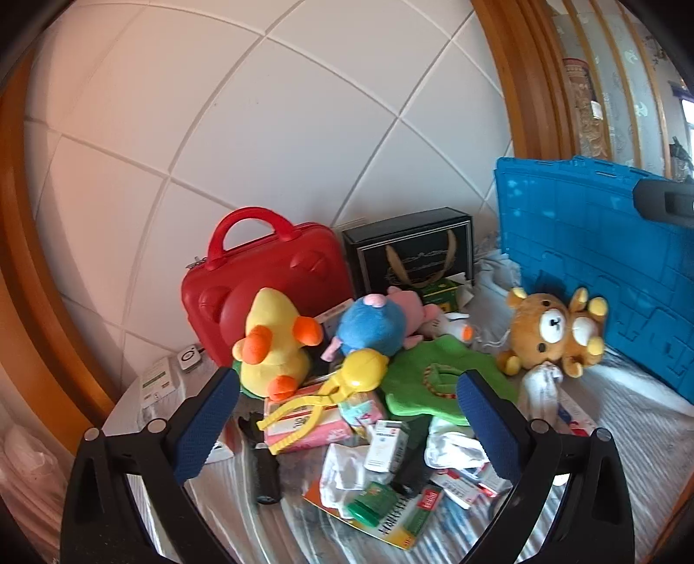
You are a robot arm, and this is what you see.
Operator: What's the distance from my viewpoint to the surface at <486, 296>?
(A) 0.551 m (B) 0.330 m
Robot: A
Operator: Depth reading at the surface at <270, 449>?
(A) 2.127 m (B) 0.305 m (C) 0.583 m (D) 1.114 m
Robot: B
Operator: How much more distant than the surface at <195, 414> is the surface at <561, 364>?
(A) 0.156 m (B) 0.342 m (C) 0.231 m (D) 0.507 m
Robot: C
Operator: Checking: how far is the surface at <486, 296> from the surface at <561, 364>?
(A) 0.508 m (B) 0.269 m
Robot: B
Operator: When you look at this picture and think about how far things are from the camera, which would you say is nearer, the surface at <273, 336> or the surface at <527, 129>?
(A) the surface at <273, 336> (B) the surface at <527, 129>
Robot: A
